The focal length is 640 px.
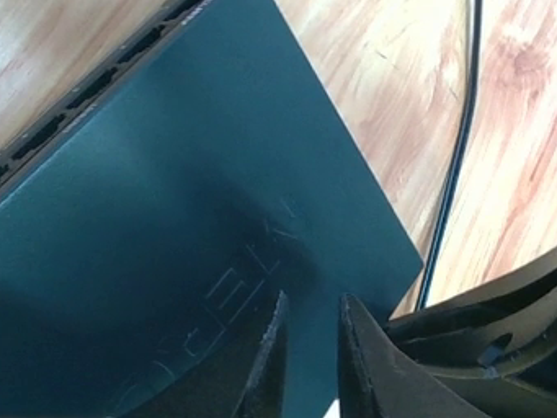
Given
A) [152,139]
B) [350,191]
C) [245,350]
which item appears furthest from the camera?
[350,191]

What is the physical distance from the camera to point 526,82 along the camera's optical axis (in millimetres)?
258

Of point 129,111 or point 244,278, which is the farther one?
point 244,278

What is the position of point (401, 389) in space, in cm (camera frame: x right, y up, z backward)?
(1.7, -2.5, -8.7)

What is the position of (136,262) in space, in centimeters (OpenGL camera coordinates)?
(-2.8, -1.0, -12.7)

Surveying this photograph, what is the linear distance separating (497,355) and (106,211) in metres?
0.086

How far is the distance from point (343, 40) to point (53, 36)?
0.086m

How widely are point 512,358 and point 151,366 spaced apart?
0.074m

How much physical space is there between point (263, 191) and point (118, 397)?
0.053 m

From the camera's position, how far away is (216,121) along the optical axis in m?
0.134

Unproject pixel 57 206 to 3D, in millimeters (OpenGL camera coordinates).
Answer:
(-39, 0, -115)

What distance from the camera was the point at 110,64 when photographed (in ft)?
0.440

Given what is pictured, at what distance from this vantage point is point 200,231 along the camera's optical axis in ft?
0.443

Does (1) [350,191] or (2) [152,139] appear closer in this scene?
(2) [152,139]

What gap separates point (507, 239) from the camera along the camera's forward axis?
0.863 feet

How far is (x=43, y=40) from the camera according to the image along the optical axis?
13.6 centimetres

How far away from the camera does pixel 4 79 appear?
0.431 feet

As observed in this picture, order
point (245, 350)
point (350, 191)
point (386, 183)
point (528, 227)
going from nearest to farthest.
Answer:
point (245, 350) → point (350, 191) → point (386, 183) → point (528, 227)

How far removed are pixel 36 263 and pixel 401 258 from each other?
102 mm

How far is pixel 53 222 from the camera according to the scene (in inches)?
4.53

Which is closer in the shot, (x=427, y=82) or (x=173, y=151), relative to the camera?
(x=173, y=151)

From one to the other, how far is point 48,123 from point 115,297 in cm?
3.7

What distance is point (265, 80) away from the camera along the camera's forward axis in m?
0.141
